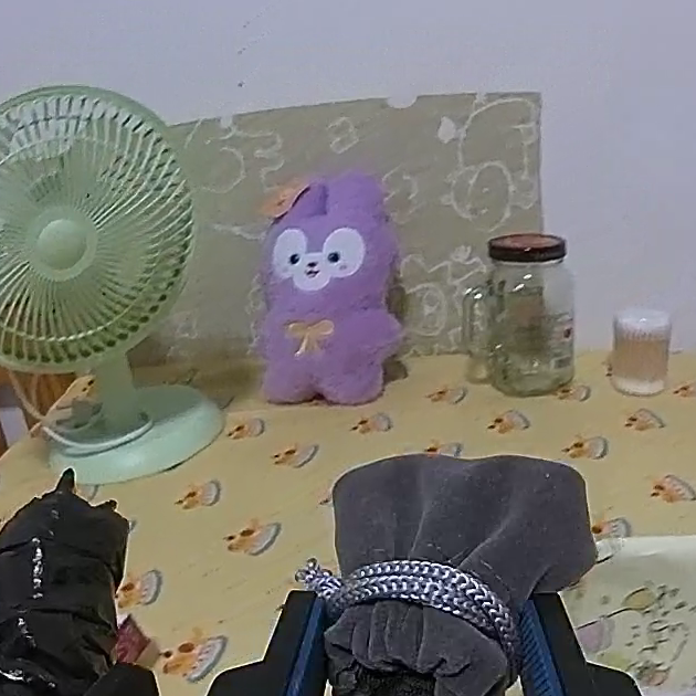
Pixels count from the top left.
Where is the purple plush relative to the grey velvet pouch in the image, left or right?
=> left
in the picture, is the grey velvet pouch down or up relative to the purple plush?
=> down
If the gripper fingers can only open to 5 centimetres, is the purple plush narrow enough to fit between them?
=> no
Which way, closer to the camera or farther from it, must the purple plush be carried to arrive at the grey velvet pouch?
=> closer
